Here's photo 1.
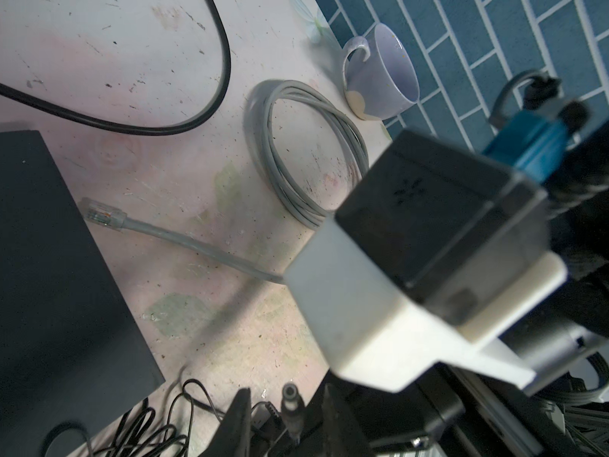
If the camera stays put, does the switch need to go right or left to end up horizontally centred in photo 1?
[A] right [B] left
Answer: A
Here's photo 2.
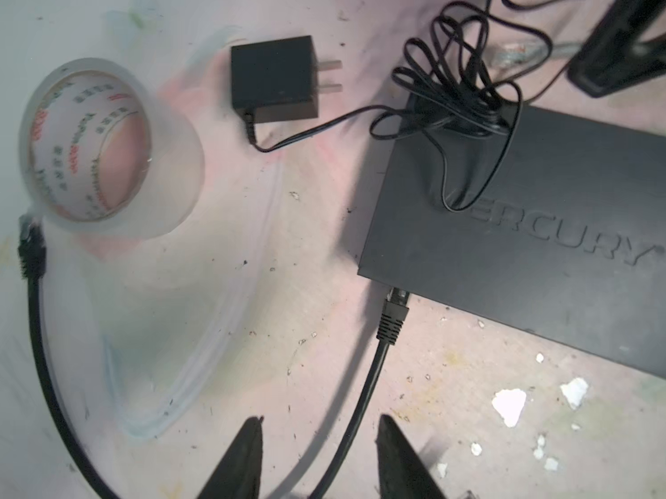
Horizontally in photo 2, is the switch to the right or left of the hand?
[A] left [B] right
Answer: B
